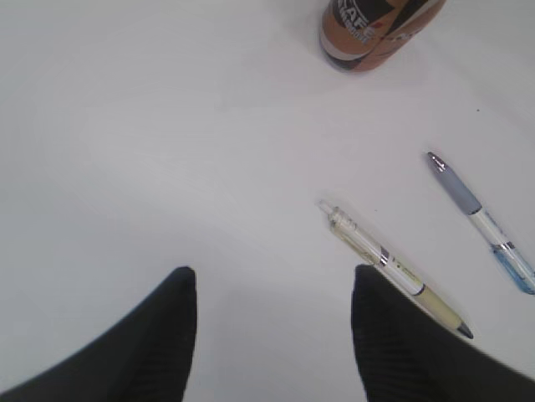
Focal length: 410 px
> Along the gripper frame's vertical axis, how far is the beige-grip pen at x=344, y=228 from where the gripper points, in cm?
6.0cm down
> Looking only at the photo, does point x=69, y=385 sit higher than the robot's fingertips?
No
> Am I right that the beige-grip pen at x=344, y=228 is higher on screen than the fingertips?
Yes
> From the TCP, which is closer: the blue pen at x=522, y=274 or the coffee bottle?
The coffee bottle
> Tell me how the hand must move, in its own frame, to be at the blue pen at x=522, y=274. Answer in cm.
19.0cm to the right, 10.2cm down, 17.1cm forward
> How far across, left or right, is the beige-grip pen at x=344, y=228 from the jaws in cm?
5.1cm to the right
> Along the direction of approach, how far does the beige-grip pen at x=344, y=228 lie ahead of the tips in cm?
Roughly 16.2cm
